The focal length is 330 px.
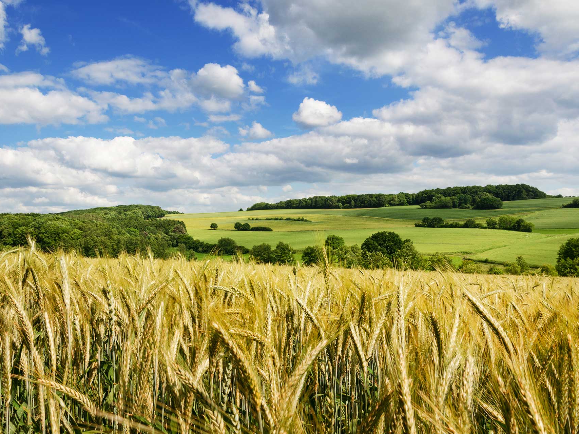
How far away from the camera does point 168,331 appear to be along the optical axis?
171 centimetres

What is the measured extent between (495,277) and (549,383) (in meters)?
11.7

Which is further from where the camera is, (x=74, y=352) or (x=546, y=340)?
(x=546, y=340)

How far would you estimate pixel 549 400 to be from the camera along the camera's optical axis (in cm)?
149

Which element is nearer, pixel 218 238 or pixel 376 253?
pixel 376 253

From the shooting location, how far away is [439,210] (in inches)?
2758

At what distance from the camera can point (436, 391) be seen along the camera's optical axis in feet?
3.77

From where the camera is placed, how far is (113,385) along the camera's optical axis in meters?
1.84

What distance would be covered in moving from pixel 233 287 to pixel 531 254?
49472mm

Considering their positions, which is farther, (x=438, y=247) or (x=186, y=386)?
(x=438, y=247)

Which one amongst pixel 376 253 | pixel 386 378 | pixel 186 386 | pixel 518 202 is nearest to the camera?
pixel 186 386

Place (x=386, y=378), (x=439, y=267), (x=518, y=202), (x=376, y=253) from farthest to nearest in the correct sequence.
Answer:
(x=518, y=202), (x=376, y=253), (x=439, y=267), (x=386, y=378)

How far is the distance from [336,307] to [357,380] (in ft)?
1.80

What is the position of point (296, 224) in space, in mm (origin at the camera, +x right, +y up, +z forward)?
(1164, -1390, 58052)

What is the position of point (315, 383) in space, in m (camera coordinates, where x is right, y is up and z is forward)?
(0.12, -0.79, 1.59)

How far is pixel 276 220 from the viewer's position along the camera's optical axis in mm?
61929

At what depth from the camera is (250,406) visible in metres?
1.72

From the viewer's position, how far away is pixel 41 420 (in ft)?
4.00

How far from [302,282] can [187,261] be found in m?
2.45

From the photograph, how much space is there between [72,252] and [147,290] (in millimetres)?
4177

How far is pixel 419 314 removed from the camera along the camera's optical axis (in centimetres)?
212

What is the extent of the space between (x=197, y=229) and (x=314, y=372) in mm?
55697

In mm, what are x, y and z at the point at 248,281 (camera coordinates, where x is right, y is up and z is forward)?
(-378, -593, 3015)
